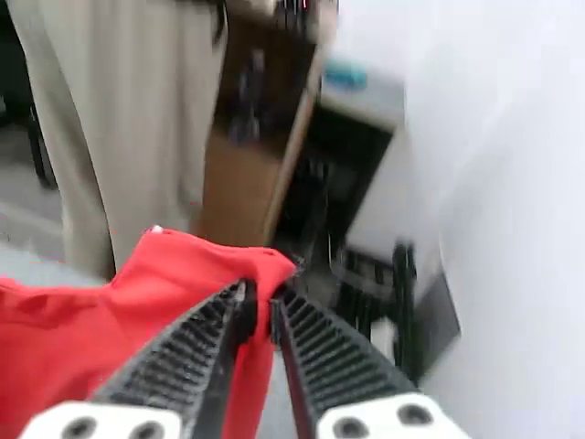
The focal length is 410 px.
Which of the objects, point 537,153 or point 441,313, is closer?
point 537,153

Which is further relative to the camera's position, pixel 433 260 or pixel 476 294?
pixel 433 260

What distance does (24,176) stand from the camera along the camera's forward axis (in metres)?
1.552

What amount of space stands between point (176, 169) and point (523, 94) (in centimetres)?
73.8

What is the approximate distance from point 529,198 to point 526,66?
29.4 cm

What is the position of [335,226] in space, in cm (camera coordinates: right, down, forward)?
(15.3, 3.8, 133.3)

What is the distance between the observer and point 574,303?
659 millimetres

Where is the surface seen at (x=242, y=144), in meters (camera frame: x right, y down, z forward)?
(-0.097, -0.153, 0.901)

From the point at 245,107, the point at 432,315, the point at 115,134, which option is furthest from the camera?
the point at 432,315

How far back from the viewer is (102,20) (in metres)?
0.527

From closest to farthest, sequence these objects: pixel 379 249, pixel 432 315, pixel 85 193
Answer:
pixel 85 193 < pixel 432 315 < pixel 379 249

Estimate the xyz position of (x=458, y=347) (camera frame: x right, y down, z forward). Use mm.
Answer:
(408, 317, 997)

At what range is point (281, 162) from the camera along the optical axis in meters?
0.941

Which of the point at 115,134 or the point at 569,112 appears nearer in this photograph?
the point at 115,134

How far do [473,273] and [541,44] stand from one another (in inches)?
20.18

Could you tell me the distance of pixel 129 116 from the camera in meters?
0.606

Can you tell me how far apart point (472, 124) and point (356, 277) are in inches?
23.99

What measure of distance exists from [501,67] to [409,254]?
581mm

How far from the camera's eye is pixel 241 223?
1.036 meters

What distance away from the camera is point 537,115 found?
0.836 meters

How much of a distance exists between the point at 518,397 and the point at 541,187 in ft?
1.277

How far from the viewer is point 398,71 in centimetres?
120.4

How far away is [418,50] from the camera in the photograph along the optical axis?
1.162 m
